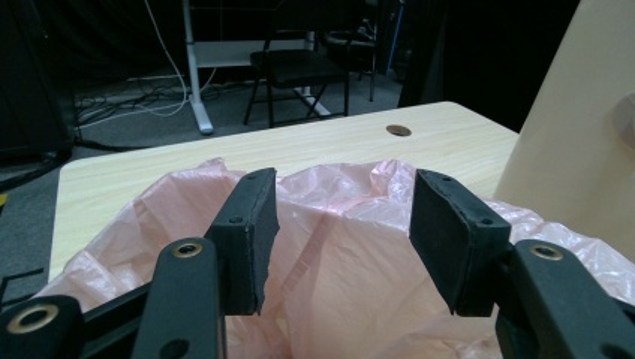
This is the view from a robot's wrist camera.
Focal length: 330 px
1. Which one's nearer, point <315, 27> or point <144, 83>?
a. point <144, 83> b. point <315, 27>
b.
2. Which one's nearer, point <500, 112> or point <613, 189>?
a. point <500, 112> b. point <613, 189>
b.
3. Which one's nearer, point <113, 264> or point <393, 103>?
a. point <393, 103> b. point <113, 264>
b.
4. What is the distance between point <500, 112> and point <144, 83>, measured point to point?
a. 1.22m b. 2.07m
b.
5. Estimate the camera's range to point <33, 208>.
a. 2.65m b. 5.70m c. 12.23m d. 1.24m
d.
6. Between point <33, 208> and point <613, 189>, what's the distance?
a. 2.65m b. 1.64m
b.
7. What is the distance between point <315, 27> and point <393, 103>, measured point to point?
a. 1.12m b. 1.61m c. 0.53m d. 0.77m
a.
